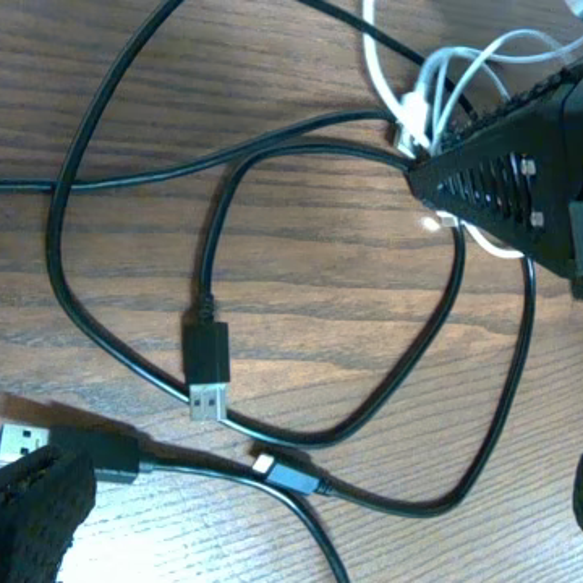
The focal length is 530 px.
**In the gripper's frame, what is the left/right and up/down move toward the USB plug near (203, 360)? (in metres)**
left: 0.047 m, down: 0.030 m

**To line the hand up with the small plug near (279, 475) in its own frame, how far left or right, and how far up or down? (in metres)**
left: 0.022 m, down: 0.077 m

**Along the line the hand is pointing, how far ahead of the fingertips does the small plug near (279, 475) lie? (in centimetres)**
7.7 cm

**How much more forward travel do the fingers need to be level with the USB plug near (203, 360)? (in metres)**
0.083 m

